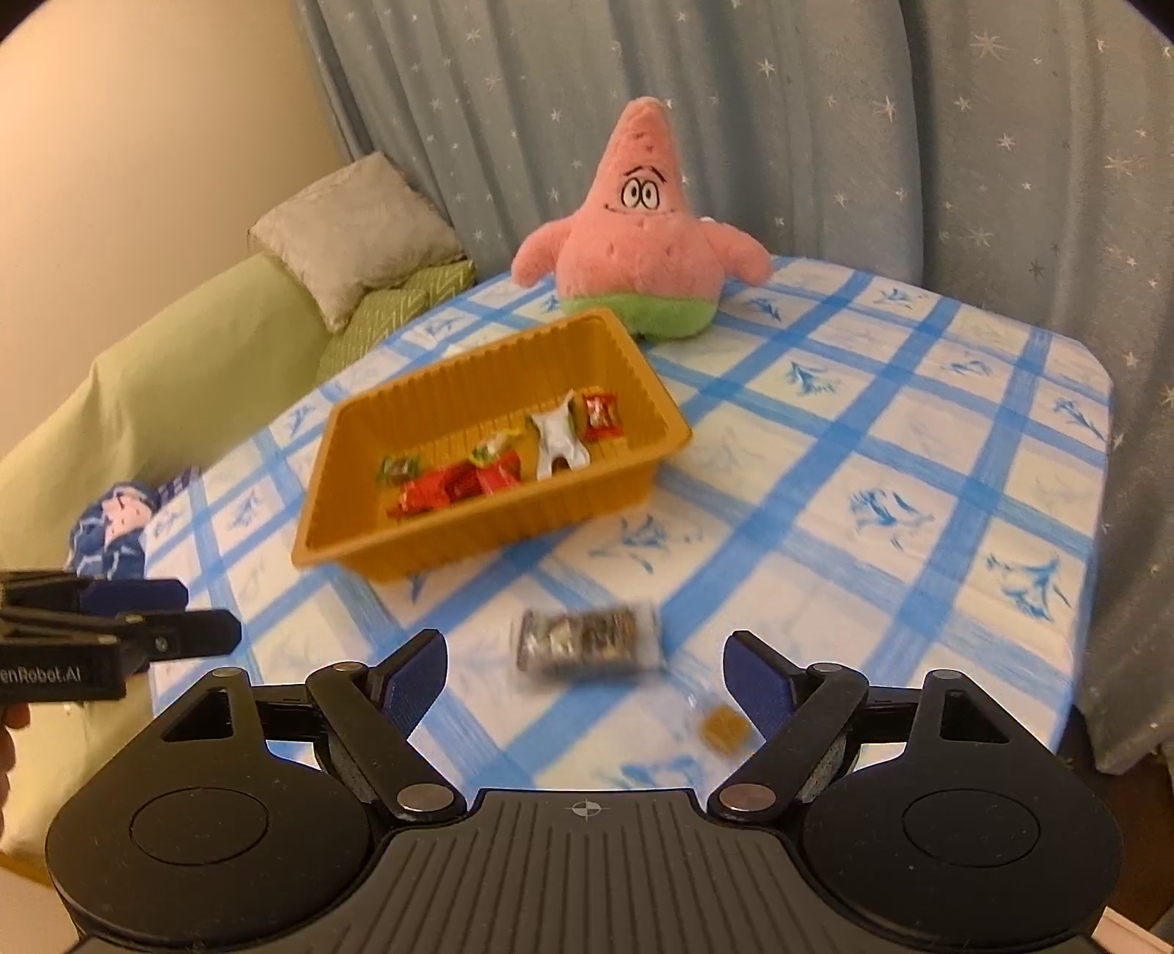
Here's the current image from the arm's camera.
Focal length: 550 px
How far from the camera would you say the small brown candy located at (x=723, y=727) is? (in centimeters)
Depth: 24.6 cm.

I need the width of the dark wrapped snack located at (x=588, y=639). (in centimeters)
3.9 cm wide.

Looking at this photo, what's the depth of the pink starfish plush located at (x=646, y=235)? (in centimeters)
Roughly 44.4 cm.

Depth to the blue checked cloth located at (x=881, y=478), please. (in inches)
Somewhere near 13.6 in.

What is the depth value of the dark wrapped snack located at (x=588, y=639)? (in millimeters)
About 291 mm from the camera.

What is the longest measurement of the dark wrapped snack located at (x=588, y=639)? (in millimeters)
82 mm.

